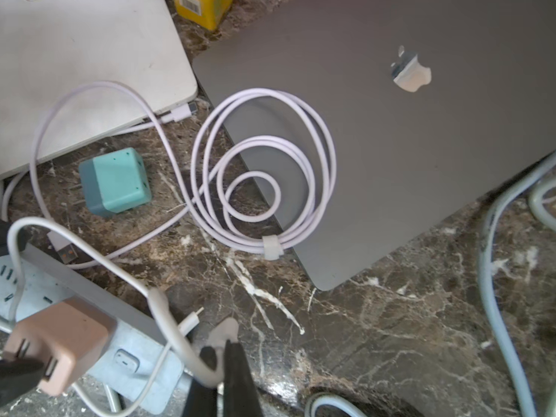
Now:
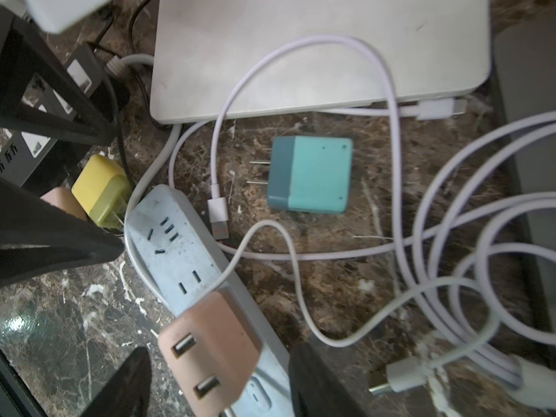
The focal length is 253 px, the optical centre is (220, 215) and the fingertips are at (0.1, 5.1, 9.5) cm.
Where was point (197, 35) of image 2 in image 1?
out of view
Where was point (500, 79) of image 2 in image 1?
[202, 85]
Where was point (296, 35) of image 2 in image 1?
[72, 86]
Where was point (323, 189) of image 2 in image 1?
[125, 186]
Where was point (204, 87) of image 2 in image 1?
[8, 144]
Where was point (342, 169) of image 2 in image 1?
[132, 168]
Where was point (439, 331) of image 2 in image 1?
[231, 246]
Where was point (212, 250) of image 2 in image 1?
[56, 272]
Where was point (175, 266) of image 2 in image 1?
[27, 302]
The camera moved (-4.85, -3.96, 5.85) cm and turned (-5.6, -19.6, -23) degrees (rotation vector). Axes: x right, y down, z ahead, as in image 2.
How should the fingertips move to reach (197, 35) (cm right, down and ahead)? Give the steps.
In image 1: out of view, so can't triangulate
Estimated depth ≈ 19.4 cm
Right of the camera ≈ -1.8 cm
Down from the camera ≈ -12.9 cm
From the fingertips = (right, down, depth) - fingertips = (-1.8, -12.9, 19.4) - (0.1, 5.1, 9.5) = (-1.9, -18.0, 9.9) cm
Between the fingers? no
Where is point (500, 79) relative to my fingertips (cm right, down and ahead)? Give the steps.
In image 1: (202, 85)
Lens distortion: small
Without the rotation = (202, 85) rotated by (5.6, 19.6, 23) degrees = (356, 64)
Shift in x = 356 - 500 = -144 px
Pixels from centre = 356 - 220 = 136 px
Depth = (focal length * move right - pixels from centre * move ahead) / shift = (253 * (-4.85) - 136 * 5.85) / (-144) = (-1227.05 - 795.6) / (-144) = -2022.65 / (-144) = 14.0 cm
Right of the camera ≈ 15.6 cm
Down from the camera ≈ -7.0 cm
From the fingertips = (right, down, depth) - fingertips = (15.6, -7.0, 14.0) - (0.1, 5.1, 9.5) = (15.5, -12.1, 4.5) cm
Between the fingers? no
